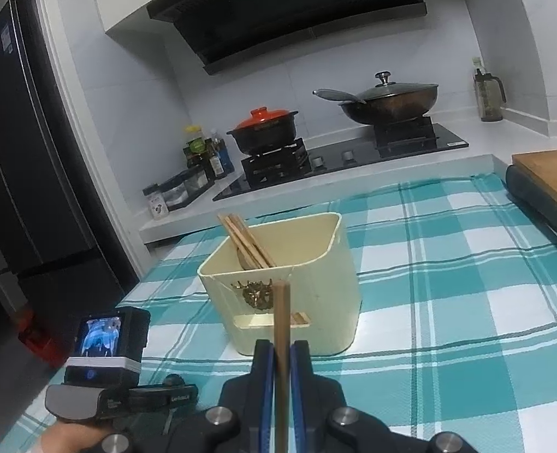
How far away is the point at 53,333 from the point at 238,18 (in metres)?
1.72

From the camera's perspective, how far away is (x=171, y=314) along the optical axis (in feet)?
1.83

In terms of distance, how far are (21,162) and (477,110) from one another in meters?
1.75

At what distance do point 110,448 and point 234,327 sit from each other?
1.120 ft

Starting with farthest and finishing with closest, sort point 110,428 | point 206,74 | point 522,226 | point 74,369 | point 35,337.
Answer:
point 35,337 → point 206,74 → point 522,226 → point 74,369 → point 110,428

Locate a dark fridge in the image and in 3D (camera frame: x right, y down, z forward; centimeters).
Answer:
(7, 156), at (-106.9, -31.3, 99.0)

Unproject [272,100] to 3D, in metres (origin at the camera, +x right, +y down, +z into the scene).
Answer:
(-0.026, -0.517, 1.313)

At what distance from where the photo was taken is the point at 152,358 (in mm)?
455

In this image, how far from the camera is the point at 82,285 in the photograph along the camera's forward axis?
3.726ft

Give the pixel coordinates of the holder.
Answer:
[285,281]

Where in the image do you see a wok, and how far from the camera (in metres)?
(389, 98), 0.836 metres

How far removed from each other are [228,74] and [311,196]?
0.80m

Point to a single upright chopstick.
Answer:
(280, 401)

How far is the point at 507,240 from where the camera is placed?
43.2cm

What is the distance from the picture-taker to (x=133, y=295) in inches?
27.54

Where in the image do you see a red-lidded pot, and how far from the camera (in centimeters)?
(264, 128), 102.6 centimeters

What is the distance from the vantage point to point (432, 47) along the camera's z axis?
1.05 meters

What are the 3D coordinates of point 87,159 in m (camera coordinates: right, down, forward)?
(-0.565, -0.212, 0.873)

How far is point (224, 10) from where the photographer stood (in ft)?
3.31

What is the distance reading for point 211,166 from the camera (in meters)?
1.34

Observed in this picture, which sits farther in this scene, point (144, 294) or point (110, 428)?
point (144, 294)

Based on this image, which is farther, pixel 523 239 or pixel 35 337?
pixel 35 337
